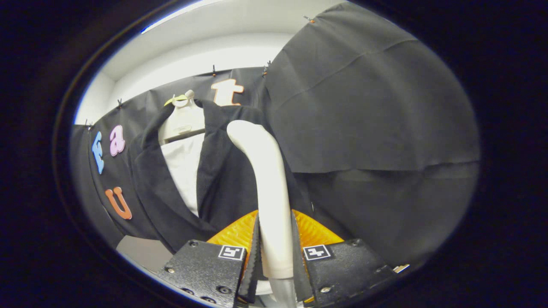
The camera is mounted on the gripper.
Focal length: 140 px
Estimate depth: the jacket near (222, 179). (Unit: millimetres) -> 260
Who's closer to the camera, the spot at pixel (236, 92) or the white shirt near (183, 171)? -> white shirt near (183, 171)
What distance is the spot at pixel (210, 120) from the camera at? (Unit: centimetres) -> 26.0
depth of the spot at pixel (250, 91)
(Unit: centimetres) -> 79.3
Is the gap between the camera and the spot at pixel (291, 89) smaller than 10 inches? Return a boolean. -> false
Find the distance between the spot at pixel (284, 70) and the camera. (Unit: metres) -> 0.562
